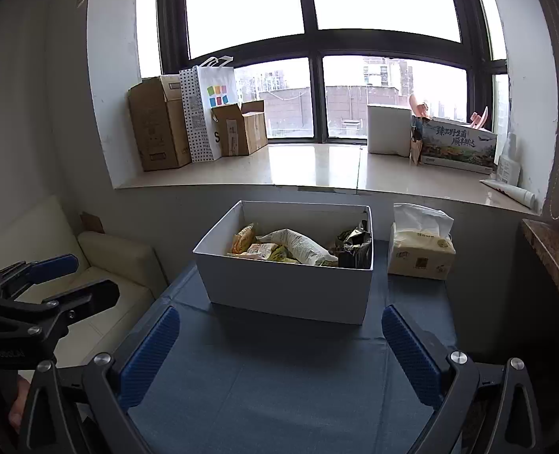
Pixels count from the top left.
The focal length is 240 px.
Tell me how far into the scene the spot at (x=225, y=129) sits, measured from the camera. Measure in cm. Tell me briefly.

The camera is separated from the spot at (x=225, y=129) by 89.6 cm.

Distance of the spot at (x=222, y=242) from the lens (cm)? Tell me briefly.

The spot at (x=222, y=242) is at a depth of 48.4 cm.

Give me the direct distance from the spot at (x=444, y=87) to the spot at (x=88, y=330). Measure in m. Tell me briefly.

Measured point to point, the spot at (x=444, y=87) and the spot at (x=88, y=330) are 1.767 m apart.

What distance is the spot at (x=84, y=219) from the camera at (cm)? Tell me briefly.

From where the picture was taken, the spot at (x=84, y=219) is about 104.3 cm away.

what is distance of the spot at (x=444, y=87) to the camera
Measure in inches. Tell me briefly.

Relative to the camera, the spot at (x=444, y=87) sits at a depth of 29.1 in.

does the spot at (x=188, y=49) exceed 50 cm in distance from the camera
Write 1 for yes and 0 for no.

1

